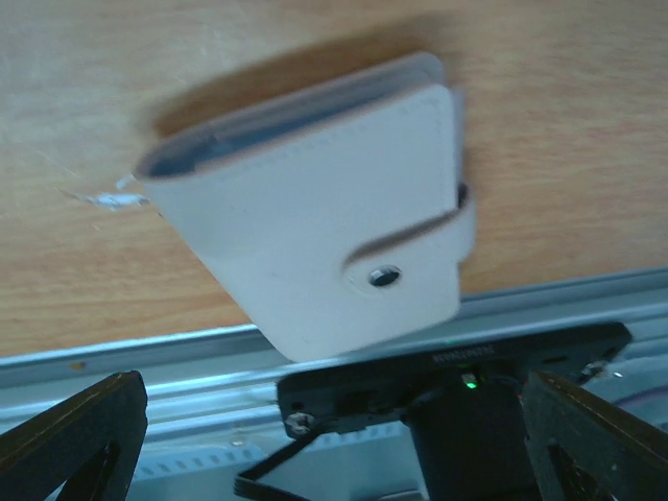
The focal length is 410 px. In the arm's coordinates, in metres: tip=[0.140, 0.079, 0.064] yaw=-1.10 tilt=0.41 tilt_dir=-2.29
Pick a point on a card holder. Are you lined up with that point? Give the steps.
Card holder: at (324, 188)
Where the gripper would land: (313, 268)
Offset right in the picture ≈ 0.004 m
Offset up in the picture ≈ 0.027 m
Picture right, in the arm's axes = (cos(yaw), sin(yaw)) = (cos(-1.10), sin(-1.10)) = (0.454, -0.891)
Picture up, in the arm's axes = (-sin(yaw), cos(yaw)) = (0.891, 0.454)
Move = offset right × picture right + offset up × picture up = 0.004 × (0.454, -0.891) + 0.027 × (0.891, 0.454) = (0.026, 0.009) m
New position = tip + move = (0.140, 0.079) + (0.026, 0.009) = (0.166, 0.088) m
Length of the move = √(0.026² + 0.009²) = 0.028 m
Lined up (within 0.02 m)? 0.028 ≥ 0.02, so no
